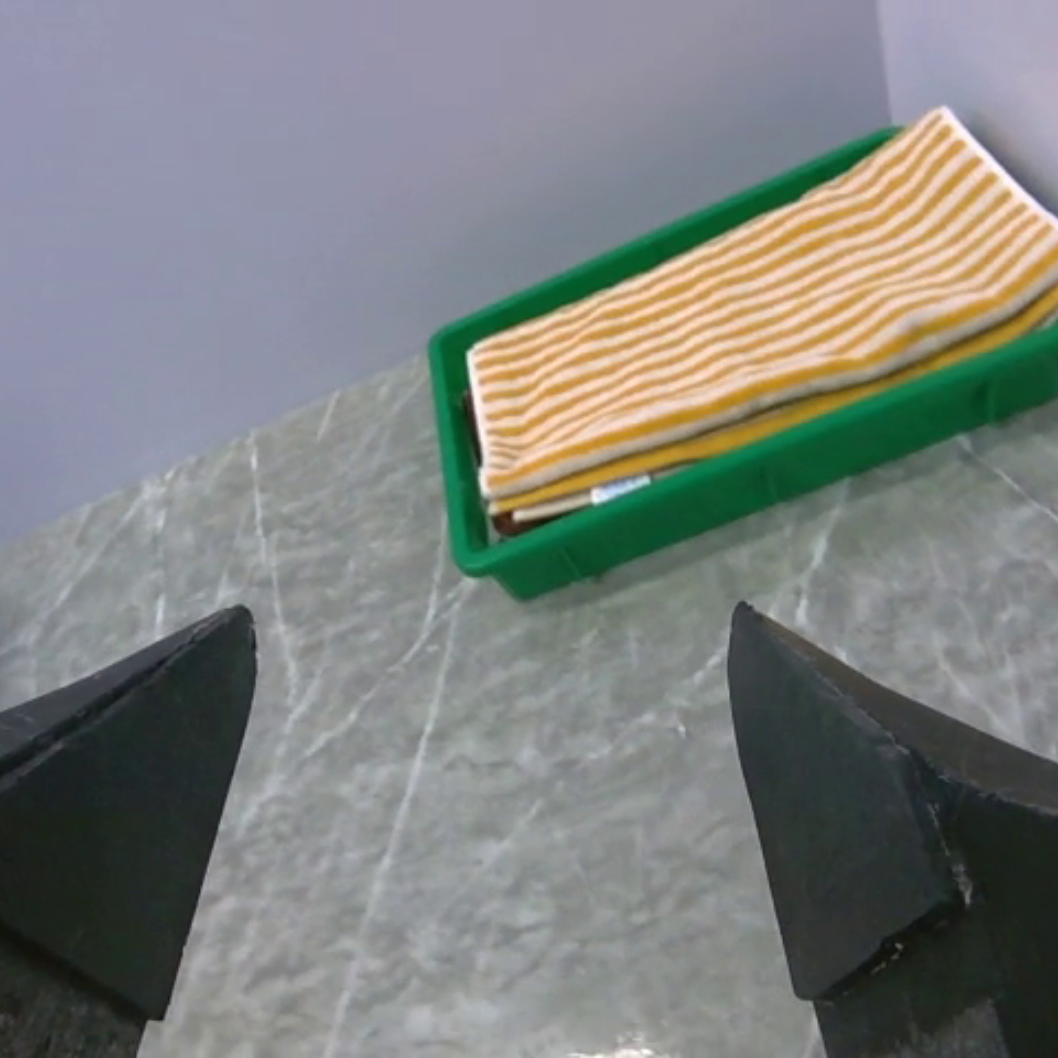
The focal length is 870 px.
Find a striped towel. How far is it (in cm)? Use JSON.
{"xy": [924, 247], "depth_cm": 50.7}
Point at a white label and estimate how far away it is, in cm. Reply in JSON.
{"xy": [611, 490], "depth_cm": 50.9}
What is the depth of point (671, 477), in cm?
48.5
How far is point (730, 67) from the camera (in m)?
0.631
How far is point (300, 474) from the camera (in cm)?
73.2
